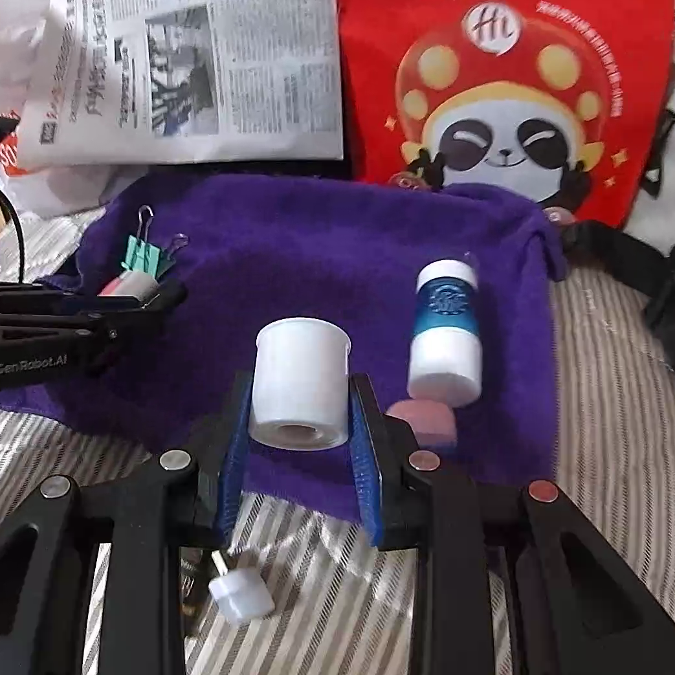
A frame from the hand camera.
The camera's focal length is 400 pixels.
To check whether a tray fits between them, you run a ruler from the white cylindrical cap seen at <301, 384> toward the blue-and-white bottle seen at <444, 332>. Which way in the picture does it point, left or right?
Right.
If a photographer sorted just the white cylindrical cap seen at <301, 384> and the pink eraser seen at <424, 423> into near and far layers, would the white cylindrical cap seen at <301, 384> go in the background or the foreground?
The foreground.
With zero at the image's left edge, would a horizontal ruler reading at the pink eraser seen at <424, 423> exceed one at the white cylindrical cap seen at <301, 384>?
Yes.
